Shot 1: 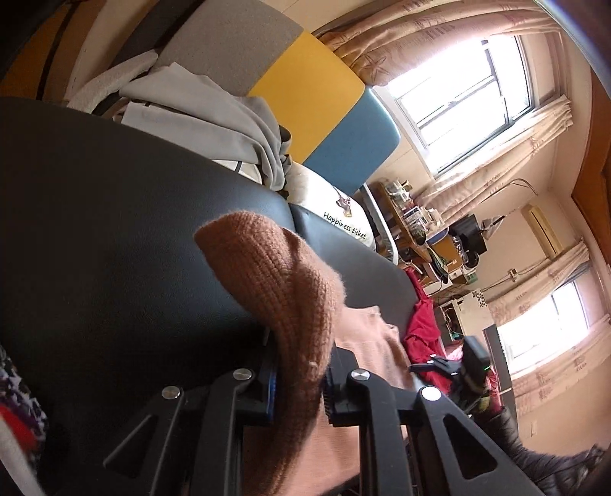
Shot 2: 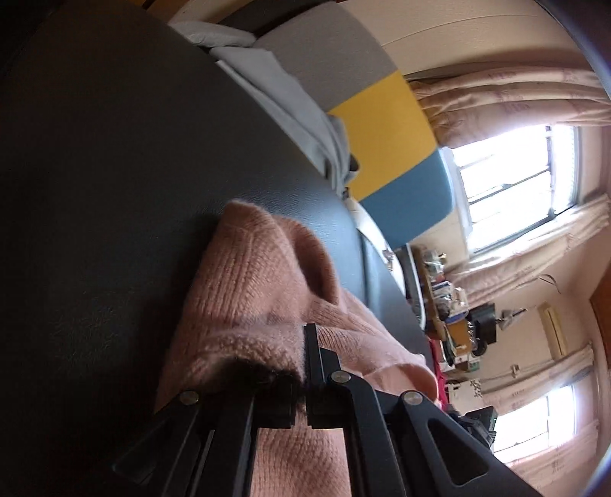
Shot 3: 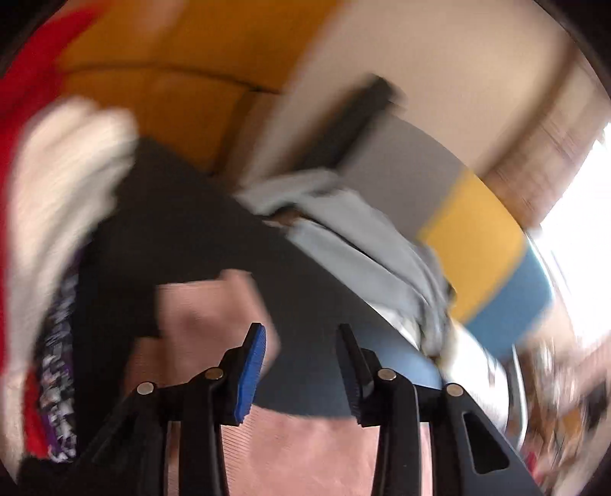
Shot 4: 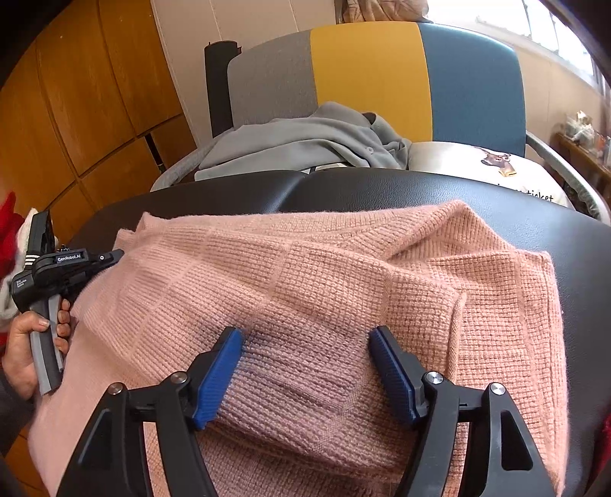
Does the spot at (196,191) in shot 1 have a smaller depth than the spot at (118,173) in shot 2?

No

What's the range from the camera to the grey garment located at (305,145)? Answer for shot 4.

536 millimeters

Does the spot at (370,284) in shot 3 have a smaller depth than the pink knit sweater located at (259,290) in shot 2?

No

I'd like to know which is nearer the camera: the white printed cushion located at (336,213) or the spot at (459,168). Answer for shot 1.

The white printed cushion located at (336,213)

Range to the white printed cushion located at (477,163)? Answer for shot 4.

402 millimeters

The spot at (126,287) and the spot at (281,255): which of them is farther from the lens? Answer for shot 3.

The spot at (281,255)

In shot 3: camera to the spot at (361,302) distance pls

371 millimeters

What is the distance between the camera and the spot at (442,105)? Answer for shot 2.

699 millimeters

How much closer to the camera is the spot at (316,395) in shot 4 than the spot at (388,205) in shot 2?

852 millimeters

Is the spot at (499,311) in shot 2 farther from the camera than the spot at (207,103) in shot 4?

Yes

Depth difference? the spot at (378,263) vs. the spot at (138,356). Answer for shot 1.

539 millimeters

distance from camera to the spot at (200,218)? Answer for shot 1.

297 millimeters

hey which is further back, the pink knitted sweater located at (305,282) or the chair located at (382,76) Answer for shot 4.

The chair

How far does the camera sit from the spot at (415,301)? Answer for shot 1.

817 millimeters

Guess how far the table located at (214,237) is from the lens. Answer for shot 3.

309 millimeters

